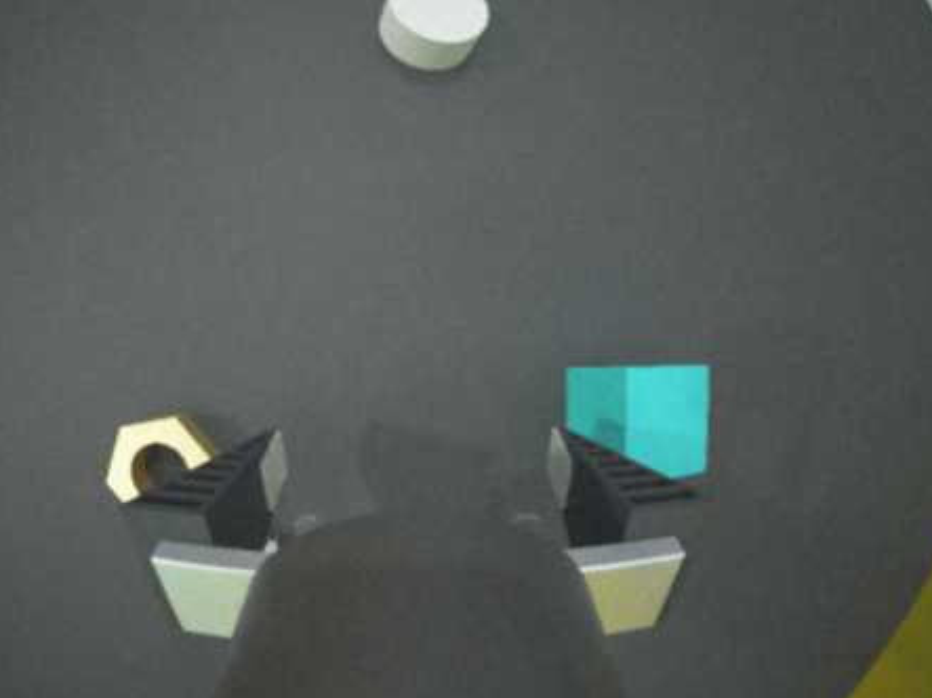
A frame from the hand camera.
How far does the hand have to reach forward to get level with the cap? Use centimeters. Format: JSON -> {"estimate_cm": 7.9}
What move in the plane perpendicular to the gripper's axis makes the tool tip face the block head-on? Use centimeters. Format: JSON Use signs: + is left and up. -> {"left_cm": -7.4, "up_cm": 0.0}
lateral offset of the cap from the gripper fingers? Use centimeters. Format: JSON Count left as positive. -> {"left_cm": -0.6}
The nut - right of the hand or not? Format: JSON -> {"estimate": false}
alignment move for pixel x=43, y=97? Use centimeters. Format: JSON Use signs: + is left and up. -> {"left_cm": 14.9, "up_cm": 11.6}
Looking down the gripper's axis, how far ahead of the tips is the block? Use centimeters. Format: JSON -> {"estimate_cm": 1.8}
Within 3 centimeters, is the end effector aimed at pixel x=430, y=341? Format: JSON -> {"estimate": true}
